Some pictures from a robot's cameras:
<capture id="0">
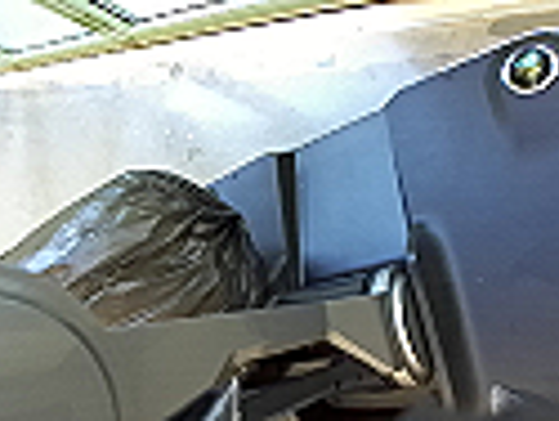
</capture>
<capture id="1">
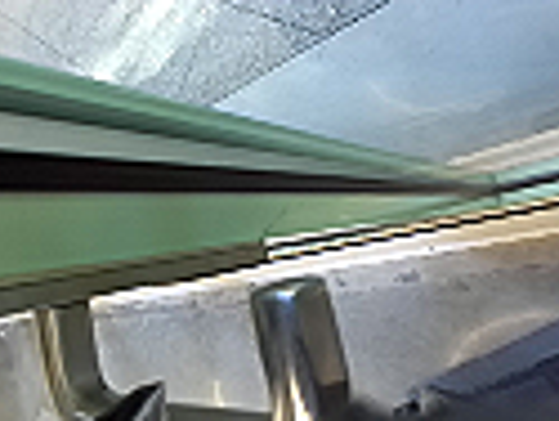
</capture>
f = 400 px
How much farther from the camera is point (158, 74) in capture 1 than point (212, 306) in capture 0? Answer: 98.5 centimetres
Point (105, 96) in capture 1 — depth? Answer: 15.1 centimetres
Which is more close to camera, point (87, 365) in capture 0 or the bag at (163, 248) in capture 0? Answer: Point (87, 365) in capture 0
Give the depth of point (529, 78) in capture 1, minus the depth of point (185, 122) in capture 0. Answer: -23.5 centimetres
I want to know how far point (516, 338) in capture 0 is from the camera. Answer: 39.9 centimetres
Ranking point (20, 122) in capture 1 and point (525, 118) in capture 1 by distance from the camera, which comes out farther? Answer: Point (525, 118) in capture 1
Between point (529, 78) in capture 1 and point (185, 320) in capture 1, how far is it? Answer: 141.2 centimetres
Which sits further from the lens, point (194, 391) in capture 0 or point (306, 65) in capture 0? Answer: Point (306, 65) in capture 0
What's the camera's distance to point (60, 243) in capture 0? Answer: 40.1 centimetres
